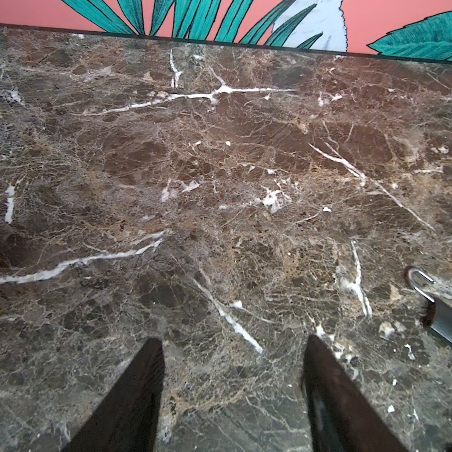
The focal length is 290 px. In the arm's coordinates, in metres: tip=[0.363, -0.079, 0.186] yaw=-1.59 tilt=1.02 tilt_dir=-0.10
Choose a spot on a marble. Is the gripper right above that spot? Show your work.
Marble: pixel (196, 195)
Going straight down, the gripper lands at: (197, 367)
Offset right in the image ≈ -0.009 m
Offset up in the image ≈ 0.152 m
Image right, in the arm's axes = (cos(yaw), sin(yaw)) = (cos(-1.59), sin(-1.59)) = (-0.019, -1.000)
Image up, in the arm's axes = (-sin(yaw), cos(yaw)) = (1.000, -0.019)
Move = offset right * image right + offset up * image up = -0.009 * (-0.019, -1.000) + 0.152 * (1.000, -0.019) = (0.152, 0.006) m
Goal = tip + move = (0.363, -0.079) + (0.152, 0.006) = (0.515, -0.073) m
Distance to move = sqrt(0.152^2 + 0.006^2) = 0.152 m
Lined up (within 0.02 m)? 0.152 >= 0.02, so no
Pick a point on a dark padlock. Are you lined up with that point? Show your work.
Dark padlock: pixel (443, 319)
Going straight down, the gripper lands at: (197, 367)
Offset right in the image ≈ 0.230 m
Offset up in the image ≈ 0.035 m
Image right, in the arm's axes = (cos(yaw), sin(yaw)) = (cos(-1.59), sin(-1.59)) = (-0.019, -1.000)
Image up, in the arm's axes = (-sin(yaw), cos(yaw)) = (1.000, -0.019)
Move = offset right * image right + offset up * image up = 0.230 * (-0.019, -1.000) + 0.035 * (1.000, -0.019) = (0.031, -0.231) m
Goal = tip + move = (0.363, -0.079) + (0.031, -0.231) = (0.394, -0.310) m
Distance to move = sqrt(0.031^2 + (-0.231)^2) = 0.233 m
Lined up (within 0.02 m)? 0.233 >= 0.02, so no
